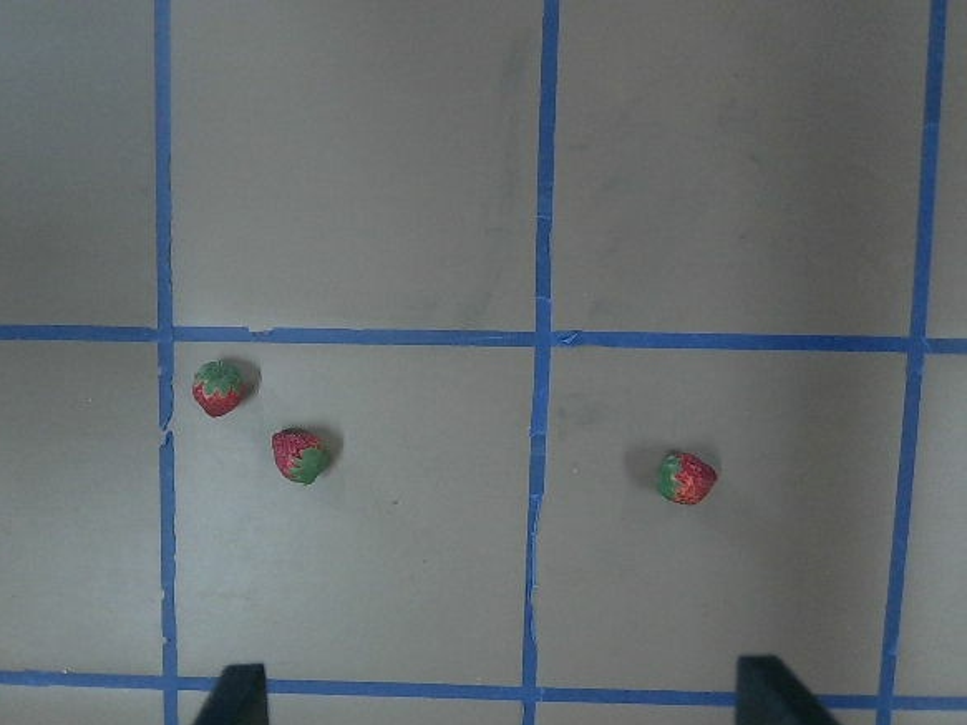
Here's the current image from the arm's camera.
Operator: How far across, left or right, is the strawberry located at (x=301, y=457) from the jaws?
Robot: 10.0 centimeters left
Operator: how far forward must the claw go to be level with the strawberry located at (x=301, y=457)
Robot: ~31.1 centimeters
